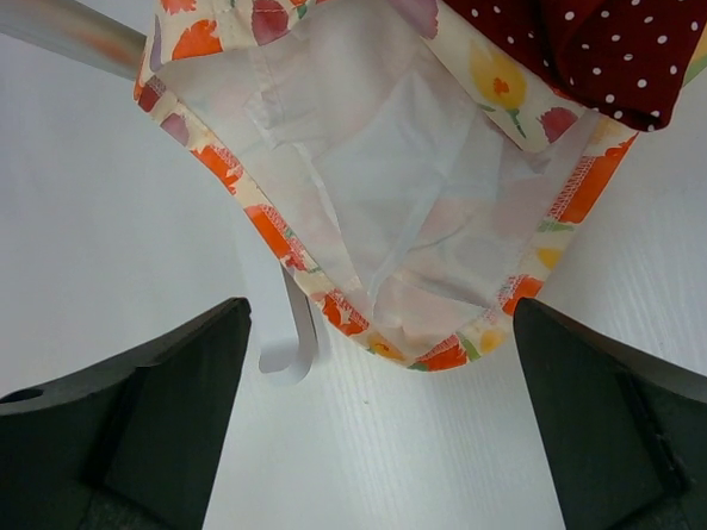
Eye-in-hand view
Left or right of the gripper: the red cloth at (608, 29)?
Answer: The red cloth? right.
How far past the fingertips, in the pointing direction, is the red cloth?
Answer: It's 3.7 in.
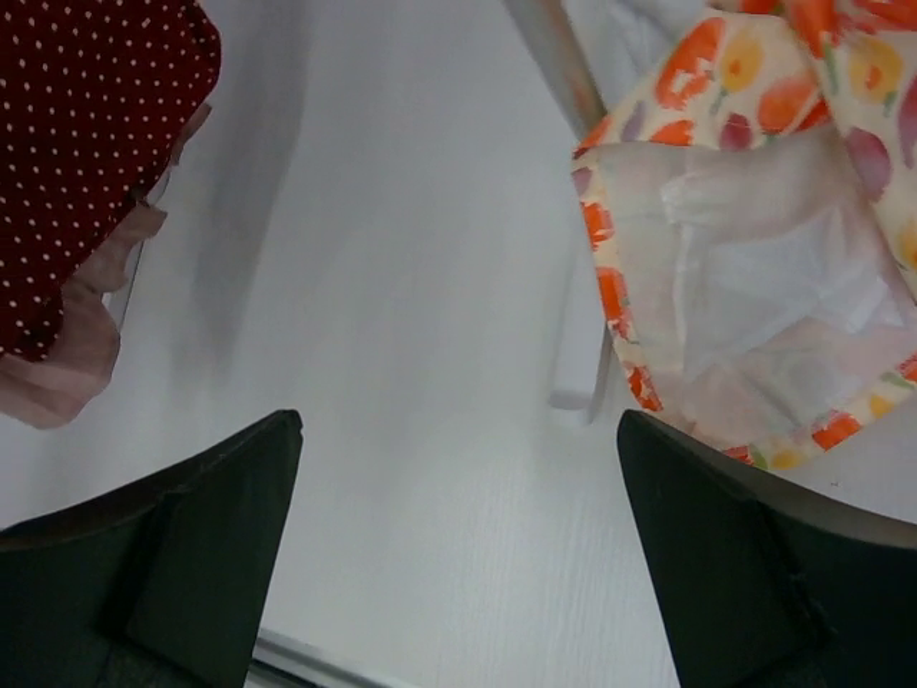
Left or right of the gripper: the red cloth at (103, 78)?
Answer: The red cloth at (103, 78)? left.
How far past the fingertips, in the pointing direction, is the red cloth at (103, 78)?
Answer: It's 12.0 in.
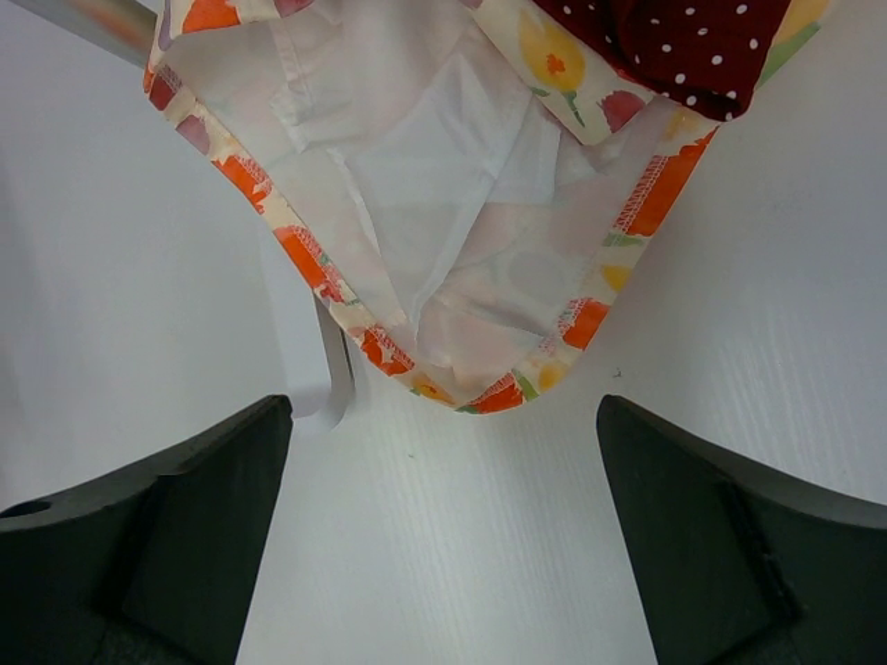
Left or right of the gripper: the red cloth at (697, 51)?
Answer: The red cloth? right.
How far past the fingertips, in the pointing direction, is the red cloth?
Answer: It's 3.8 in.
